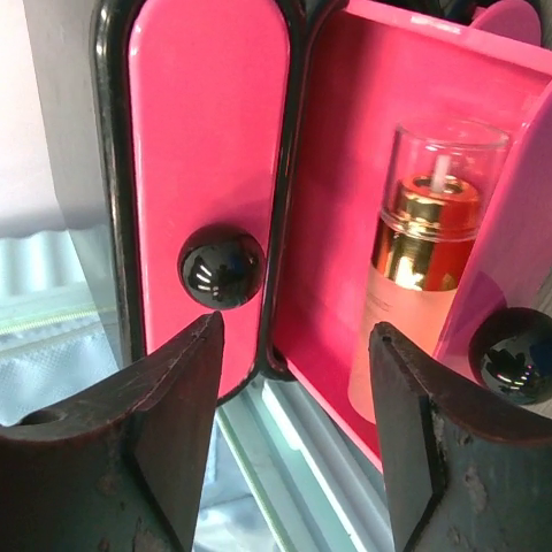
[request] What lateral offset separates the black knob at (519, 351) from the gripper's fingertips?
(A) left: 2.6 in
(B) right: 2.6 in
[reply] B
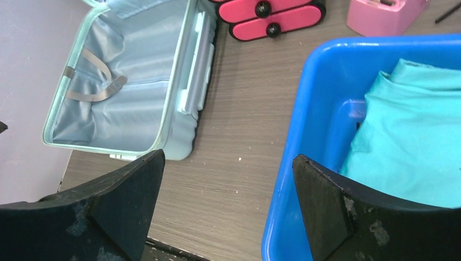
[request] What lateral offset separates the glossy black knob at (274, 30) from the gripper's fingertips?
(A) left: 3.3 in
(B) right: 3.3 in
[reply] B
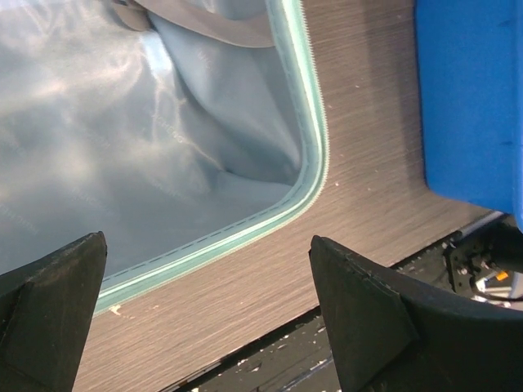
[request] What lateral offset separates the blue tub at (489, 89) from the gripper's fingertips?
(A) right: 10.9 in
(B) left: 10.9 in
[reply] A
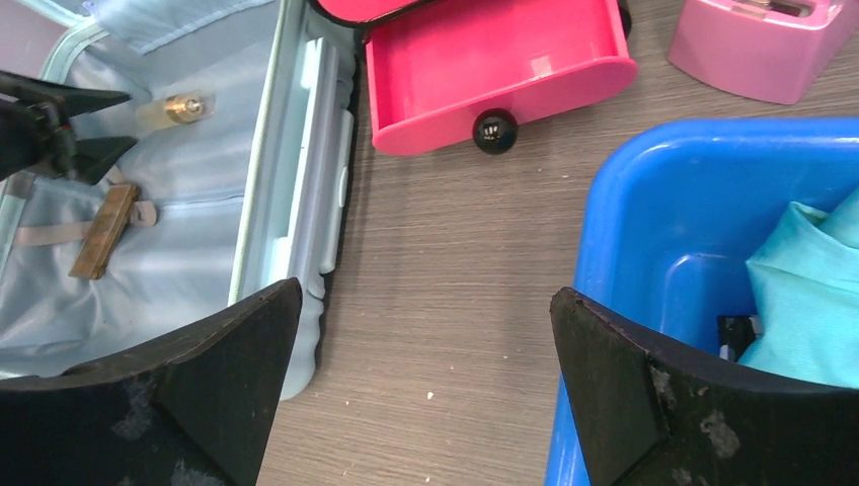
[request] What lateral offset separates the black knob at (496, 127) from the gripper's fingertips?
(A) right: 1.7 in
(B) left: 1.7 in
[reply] A
